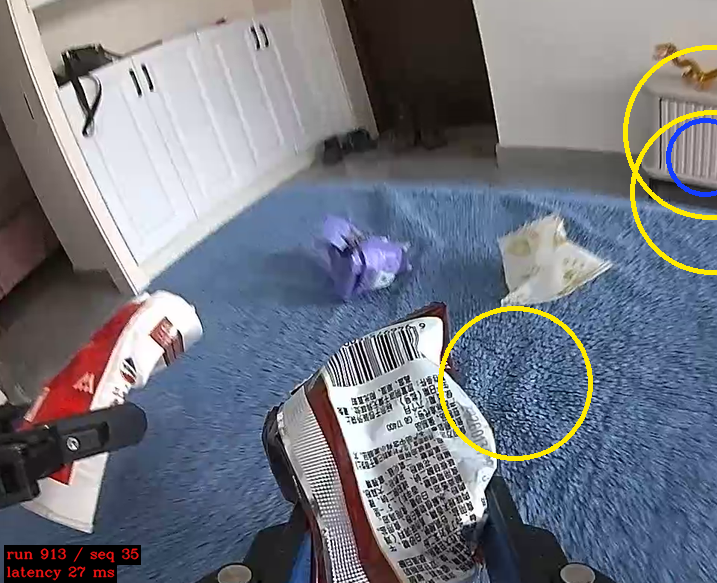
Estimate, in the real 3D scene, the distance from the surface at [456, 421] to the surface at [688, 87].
~143.9 centimetres
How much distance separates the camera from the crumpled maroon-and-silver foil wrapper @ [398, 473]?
~9.9 centimetres
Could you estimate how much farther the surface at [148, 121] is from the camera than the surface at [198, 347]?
~133.1 centimetres
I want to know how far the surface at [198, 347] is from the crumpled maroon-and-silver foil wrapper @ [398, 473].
~28.0 centimetres
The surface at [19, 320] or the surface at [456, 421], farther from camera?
the surface at [19, 320]
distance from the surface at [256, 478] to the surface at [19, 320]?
~291.2 centimetres
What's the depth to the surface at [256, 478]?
~22.2 centimetres
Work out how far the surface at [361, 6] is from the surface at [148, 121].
~137.3 centimetres
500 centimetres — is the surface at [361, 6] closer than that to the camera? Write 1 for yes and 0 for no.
1
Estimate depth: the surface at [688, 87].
~99.6 centimetres
